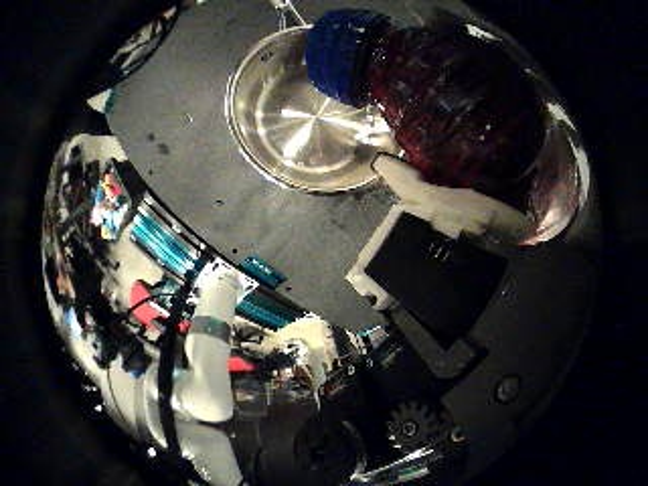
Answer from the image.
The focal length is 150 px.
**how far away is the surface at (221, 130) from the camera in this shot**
16.6 cm.

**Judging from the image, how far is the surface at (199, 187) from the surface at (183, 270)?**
28.4 cm.

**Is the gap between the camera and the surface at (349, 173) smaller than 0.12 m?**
No.

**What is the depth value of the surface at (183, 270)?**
32.7 cm.

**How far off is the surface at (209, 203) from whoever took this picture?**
20.8 cm.

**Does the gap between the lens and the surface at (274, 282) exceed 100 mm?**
Yes.

